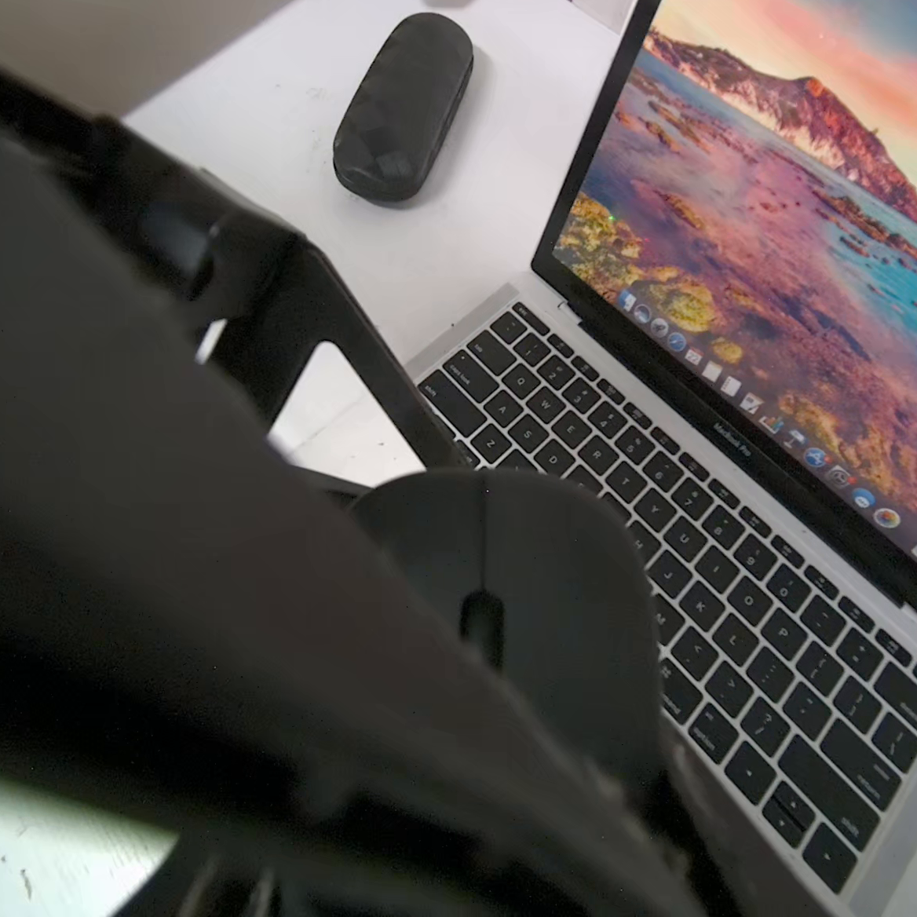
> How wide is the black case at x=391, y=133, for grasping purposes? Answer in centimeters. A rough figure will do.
roughly 7cm
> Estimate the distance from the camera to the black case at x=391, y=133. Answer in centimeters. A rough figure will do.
roughly 34cm
